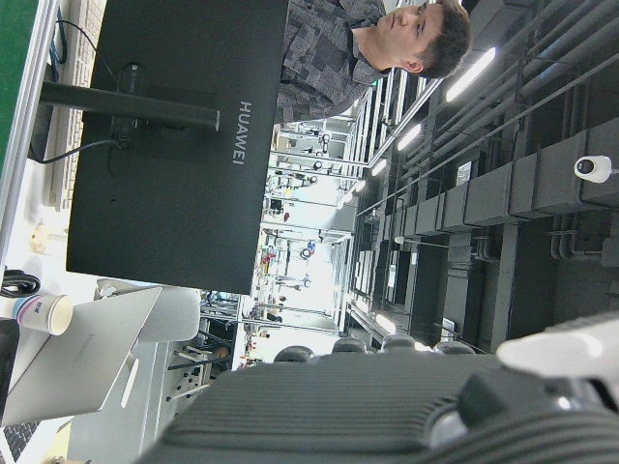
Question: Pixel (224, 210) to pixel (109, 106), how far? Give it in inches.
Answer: Straight-line distance, pixel (224, 210) to pixel (109, 106): 9.0 in.

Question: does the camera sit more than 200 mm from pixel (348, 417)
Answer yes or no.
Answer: No

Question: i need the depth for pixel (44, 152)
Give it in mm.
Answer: Measured from the camera, pixel (44, 152) is 768 mm away.

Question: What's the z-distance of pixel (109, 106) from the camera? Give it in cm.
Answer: The camera sees pixel (109, 106) at a depth of 67.0 cm.

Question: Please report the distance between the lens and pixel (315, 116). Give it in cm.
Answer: Looking through the camera, pixel (315, 116) is about 132.2 cm away.

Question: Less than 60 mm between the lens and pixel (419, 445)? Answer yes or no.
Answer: No

